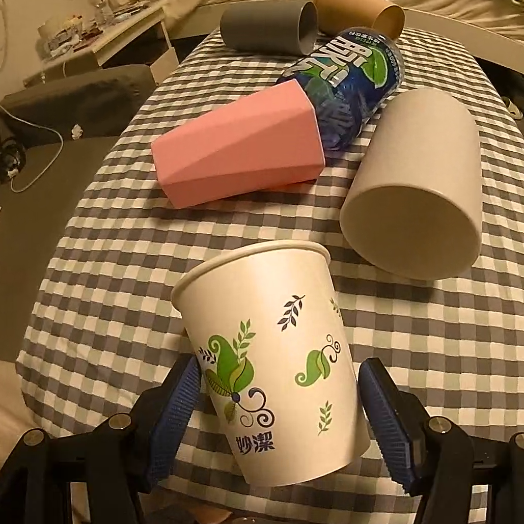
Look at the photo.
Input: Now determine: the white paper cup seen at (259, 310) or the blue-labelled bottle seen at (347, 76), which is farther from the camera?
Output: blue-labelled bottle
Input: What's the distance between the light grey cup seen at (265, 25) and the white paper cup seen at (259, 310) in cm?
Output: 32.2
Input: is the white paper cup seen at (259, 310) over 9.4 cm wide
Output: nope
